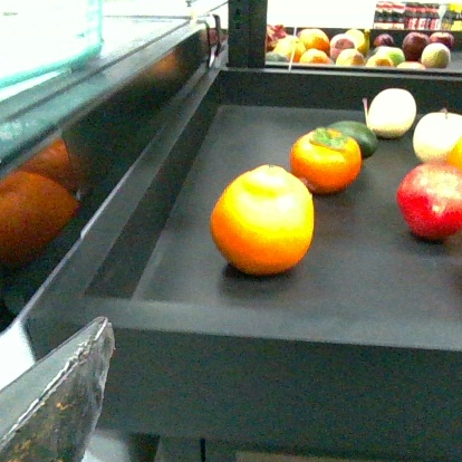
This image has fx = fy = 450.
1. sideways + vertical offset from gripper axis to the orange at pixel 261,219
0.1 centimetres right, 8.8 centimetres down
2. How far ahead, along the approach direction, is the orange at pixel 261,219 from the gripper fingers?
23.2 centimetres
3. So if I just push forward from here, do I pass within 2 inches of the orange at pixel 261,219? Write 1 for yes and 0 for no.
0
